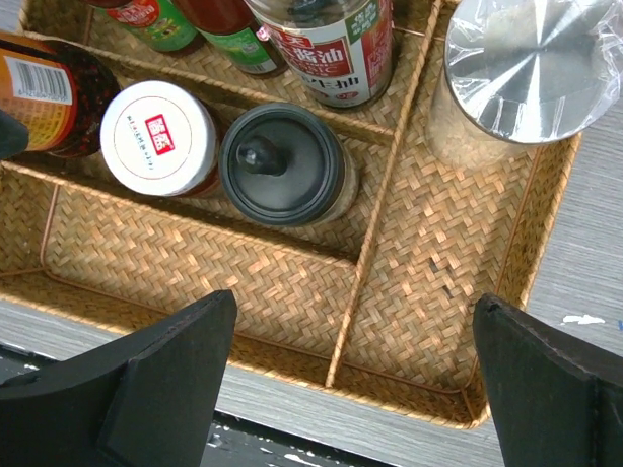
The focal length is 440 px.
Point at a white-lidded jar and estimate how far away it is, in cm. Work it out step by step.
Location: (159, 131)
Edges: (160, 195), (162, 82)
Size in pixels = √((162 − 160)² + (195 − 82)²) = 113 px
Actual size ≈ 6.0 cm
Depth = focal length × actual size / size in pixels = 440 × 6.0 / 113 = 23.4 cm
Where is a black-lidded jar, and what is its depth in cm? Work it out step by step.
Location: (279, 198)
Edges: (289, 104), (289, 226)
Size in pixels = 226 − 104 = 122 px
Actual size ≈ 6.0 cm
Depth = focal length × actual size / size in pixels = 440 × 6.0 / 122 = 21.6 cm
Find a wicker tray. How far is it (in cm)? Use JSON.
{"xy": [356, 288], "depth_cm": 27.0}
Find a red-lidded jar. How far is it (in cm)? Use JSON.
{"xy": [40, 78], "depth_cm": 20.9}
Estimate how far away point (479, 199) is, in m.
0.319
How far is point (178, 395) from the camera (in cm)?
10.5
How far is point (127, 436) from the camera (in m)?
0.082
